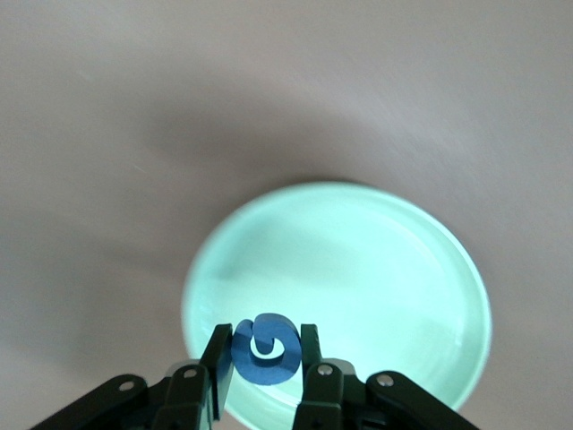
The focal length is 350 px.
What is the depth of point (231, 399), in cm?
25.1
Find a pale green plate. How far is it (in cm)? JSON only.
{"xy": [341, 257], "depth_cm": 22.8}
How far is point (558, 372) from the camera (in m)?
0.234
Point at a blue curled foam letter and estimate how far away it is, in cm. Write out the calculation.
Location: (269, 327)
Edge pixels: (266, 313), (266, 384)
Apparent size = 384 - 313 = 71 px
Physical size: about 2.9 cm
Depth = focal length * physical size / apparent size = 350 * 2.9 / 71 = 14.3 cm
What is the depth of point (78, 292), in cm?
26.4
